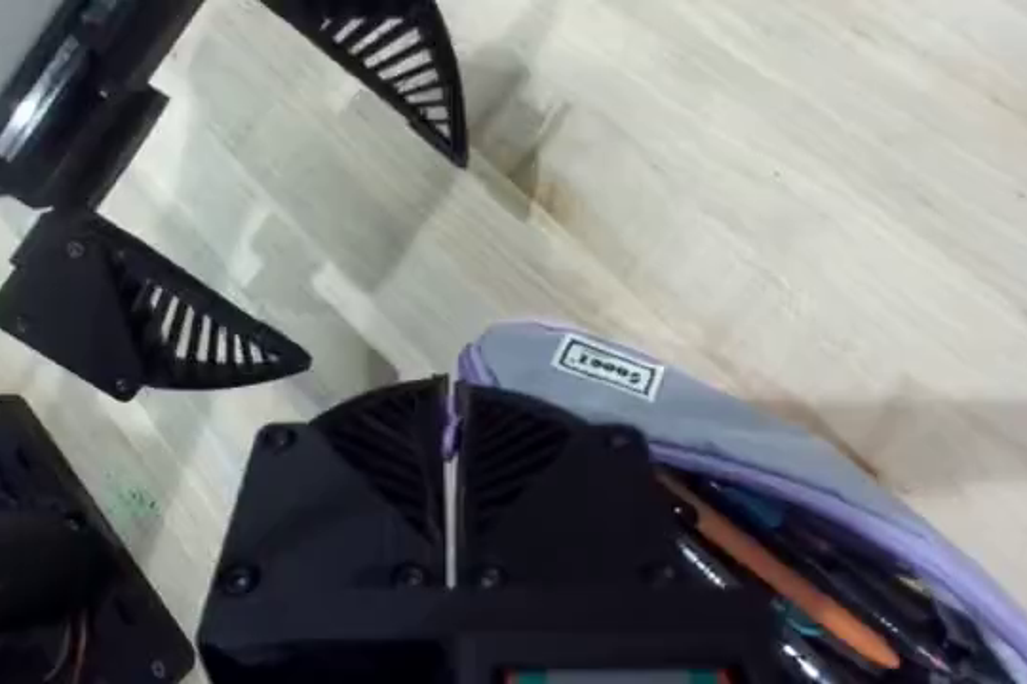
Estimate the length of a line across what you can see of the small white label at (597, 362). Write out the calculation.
Physical size ≈ 3.9 cm
Endpoints: (558, 349), (659, 383)
Size in the image = sqrt((659 - 558)^2 + (383 - 349)^2) = 107 px
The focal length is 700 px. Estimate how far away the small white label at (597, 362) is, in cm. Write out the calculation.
Distance from the camera = focal length * physical size / size in the image = 700 * 3.9 / 107 = 25.5 cm
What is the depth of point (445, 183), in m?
0.349
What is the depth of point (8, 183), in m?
0.205
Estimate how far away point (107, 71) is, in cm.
19.9
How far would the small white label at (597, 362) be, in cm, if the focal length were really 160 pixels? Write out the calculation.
Distance from the camera = focal length * physical size / size in the image = 160 * 3.9 / 107 = 5.8 cm
